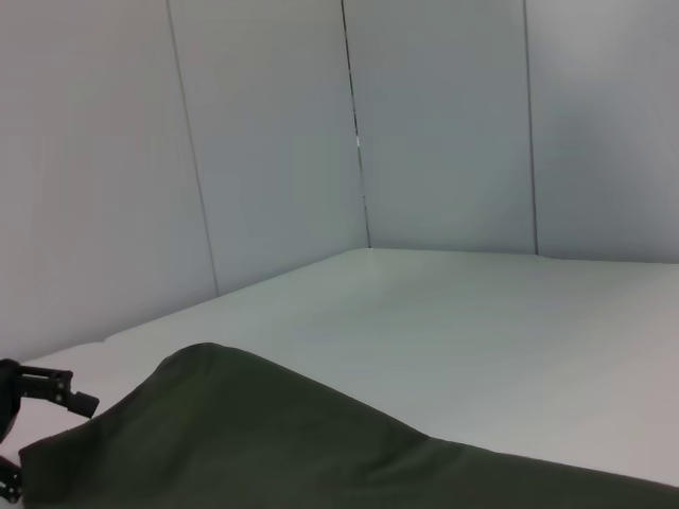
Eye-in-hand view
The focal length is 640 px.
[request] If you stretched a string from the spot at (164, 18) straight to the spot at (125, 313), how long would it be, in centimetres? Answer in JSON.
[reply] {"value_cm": 46.4}
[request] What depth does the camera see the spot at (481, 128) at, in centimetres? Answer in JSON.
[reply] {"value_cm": 110.6}
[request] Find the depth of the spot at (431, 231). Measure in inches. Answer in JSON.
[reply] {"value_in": 48.8}
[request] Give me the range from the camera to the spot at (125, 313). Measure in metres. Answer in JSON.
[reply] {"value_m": 1.000}
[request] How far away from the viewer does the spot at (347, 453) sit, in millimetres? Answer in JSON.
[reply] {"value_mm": 510}
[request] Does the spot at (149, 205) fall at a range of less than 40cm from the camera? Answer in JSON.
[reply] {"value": false}
